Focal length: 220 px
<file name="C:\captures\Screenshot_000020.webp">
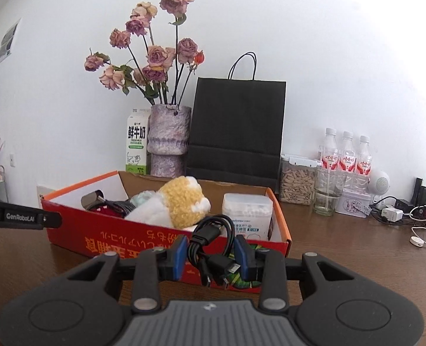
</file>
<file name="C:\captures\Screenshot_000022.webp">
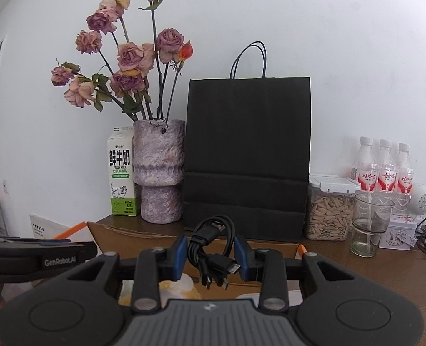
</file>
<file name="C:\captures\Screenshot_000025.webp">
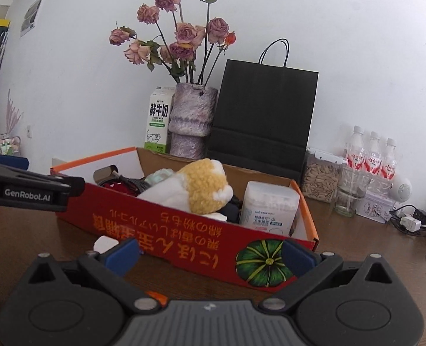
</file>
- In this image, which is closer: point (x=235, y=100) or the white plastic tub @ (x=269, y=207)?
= white plastic tub @ (x=269, y=207)
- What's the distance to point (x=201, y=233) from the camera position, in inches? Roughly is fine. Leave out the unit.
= 8
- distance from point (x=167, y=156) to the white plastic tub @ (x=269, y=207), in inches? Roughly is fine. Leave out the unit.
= 10
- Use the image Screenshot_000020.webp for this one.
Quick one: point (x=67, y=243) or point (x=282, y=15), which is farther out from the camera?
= point (x=282, y=15)
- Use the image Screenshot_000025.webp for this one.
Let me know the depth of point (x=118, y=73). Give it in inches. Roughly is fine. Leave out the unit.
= 31
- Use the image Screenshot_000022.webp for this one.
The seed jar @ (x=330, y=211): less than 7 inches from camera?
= no
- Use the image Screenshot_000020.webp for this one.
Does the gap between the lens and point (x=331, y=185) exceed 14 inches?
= yes
